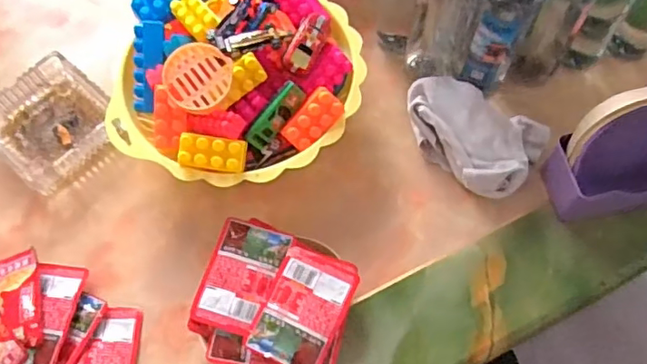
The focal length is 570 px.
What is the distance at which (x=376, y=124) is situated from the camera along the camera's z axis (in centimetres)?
60.7

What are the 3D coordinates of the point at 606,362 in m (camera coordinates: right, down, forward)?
(0.476, 0.304, 0.964)

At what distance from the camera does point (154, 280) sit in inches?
21.47

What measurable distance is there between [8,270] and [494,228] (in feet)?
1.561

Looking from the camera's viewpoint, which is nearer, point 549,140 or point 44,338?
point 44,338

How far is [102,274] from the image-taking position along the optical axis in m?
0.547

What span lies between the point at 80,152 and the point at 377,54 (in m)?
0.335

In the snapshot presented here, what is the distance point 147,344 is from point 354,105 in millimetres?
295

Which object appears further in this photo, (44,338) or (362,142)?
(362,142)

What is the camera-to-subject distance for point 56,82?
633 millimetres

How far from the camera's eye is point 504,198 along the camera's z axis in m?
0.574

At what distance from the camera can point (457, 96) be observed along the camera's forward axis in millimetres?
573

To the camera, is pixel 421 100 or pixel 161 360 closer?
pixel 161 360

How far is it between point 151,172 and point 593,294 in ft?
1.487

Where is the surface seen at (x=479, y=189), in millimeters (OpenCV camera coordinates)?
(151, 7, 554)

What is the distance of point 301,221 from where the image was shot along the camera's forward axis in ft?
1.843

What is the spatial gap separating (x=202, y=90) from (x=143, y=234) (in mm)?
164

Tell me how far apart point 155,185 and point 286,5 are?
0.231 m

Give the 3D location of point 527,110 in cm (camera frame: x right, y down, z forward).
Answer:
(21.7, -7.6, 61.1)

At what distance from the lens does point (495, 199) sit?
22.34 inches

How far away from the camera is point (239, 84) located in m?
0.528
